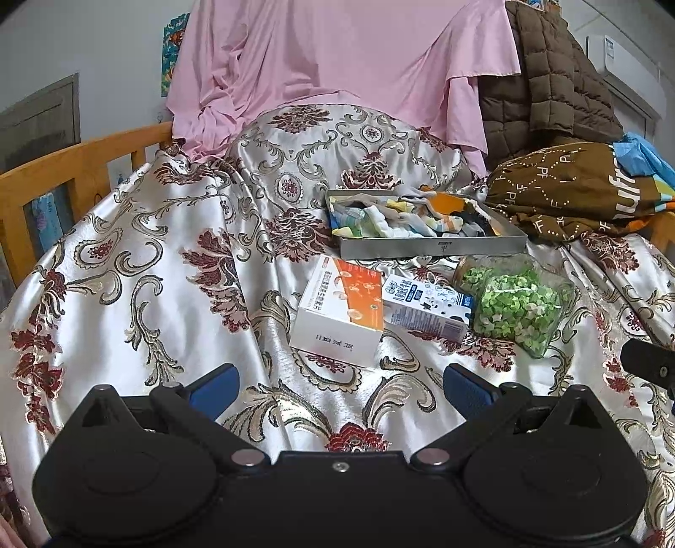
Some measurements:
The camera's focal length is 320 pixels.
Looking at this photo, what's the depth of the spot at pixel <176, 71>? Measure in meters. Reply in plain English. The spot at pixel <176, 71> has a depth from the camera of 0.850 meters.
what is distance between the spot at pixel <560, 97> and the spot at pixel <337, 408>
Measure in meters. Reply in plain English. The real-world distance between the spot at pixel <560, 97> and the spot at pixel <337, 408> is approximately 0.941 meters.
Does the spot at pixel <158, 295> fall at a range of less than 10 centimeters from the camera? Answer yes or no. No.
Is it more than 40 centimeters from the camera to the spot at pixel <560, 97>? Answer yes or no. Yes.
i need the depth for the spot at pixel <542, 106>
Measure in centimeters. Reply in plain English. In camera coordinates, the spot at pixel <542, 106> has a depth of 63.9 centimeters.
